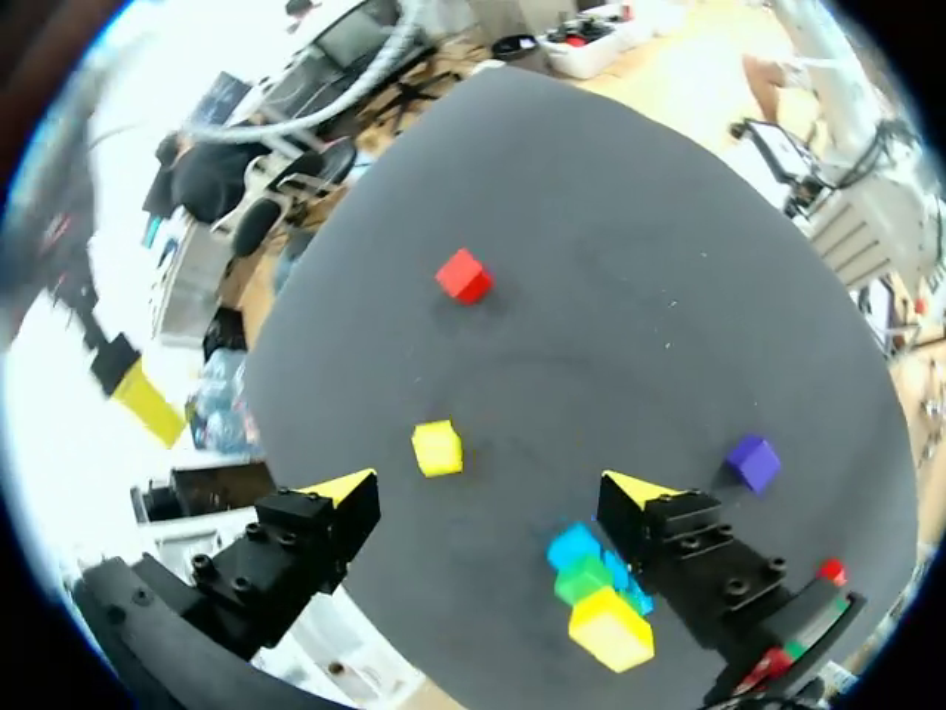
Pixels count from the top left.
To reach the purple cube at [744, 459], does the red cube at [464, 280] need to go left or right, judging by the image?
Right.
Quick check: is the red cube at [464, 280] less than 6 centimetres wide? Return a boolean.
True
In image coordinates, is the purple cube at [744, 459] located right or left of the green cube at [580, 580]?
Right.
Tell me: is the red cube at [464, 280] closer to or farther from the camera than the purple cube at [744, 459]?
Farther.
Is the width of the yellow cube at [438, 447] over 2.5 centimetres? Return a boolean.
True
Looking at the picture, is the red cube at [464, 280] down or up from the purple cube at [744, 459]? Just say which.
Up.
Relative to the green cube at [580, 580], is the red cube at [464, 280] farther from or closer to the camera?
Farther.
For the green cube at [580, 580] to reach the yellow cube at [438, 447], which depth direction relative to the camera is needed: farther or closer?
Farther.
